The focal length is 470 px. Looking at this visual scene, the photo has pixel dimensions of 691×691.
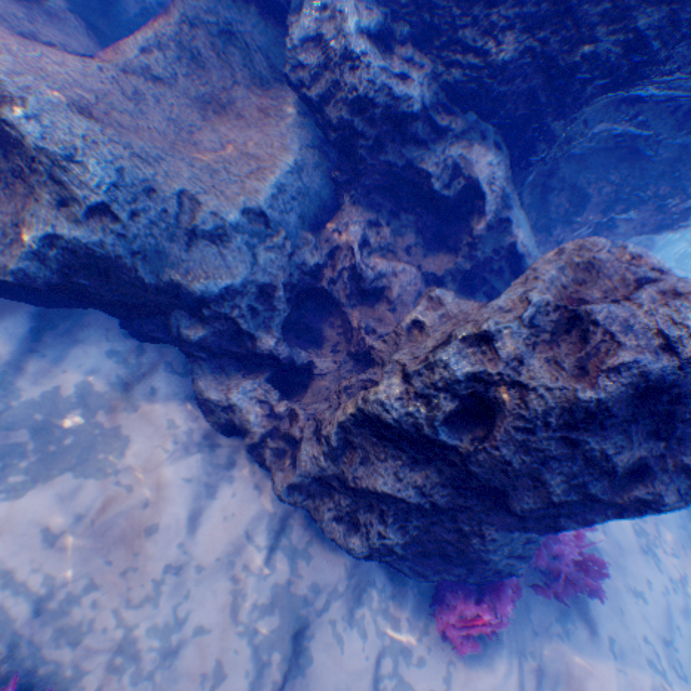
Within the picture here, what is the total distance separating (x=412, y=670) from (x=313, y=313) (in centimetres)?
379

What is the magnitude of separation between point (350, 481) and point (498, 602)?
2.35 meters

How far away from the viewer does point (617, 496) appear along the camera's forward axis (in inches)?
133

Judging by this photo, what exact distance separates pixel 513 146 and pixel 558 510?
378 centimetres

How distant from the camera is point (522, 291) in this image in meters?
3.42

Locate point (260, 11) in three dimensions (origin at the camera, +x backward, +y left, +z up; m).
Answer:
(-4.98, 0.86, 3.36)

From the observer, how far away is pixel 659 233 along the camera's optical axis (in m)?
6.91

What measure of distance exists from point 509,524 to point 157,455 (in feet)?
10.8

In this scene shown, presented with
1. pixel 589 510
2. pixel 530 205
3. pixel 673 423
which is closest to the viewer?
pixel 673 423

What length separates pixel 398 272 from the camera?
16.6 ft

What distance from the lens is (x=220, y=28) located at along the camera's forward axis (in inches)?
200

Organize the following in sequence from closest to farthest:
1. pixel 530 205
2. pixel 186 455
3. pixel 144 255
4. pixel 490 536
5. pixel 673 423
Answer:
pixel 673 423, pixel 490 536, pixel 144 255, pixel 186 455, pixel 530 205

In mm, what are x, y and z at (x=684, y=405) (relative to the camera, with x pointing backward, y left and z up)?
(-2977, -2157, -389)

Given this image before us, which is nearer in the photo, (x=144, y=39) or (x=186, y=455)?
(x=186, y=455)

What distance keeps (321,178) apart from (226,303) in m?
1.75

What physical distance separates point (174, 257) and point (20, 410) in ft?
7.04

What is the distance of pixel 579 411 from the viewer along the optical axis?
3.02m

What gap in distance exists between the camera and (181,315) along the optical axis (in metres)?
4.55

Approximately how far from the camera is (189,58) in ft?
17.0

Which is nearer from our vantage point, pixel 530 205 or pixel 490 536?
pixel 490 536

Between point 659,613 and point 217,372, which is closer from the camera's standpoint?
point 217,372

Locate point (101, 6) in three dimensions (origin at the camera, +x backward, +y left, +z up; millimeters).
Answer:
(-6299, 3101, 4290)

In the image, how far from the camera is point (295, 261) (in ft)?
16.0
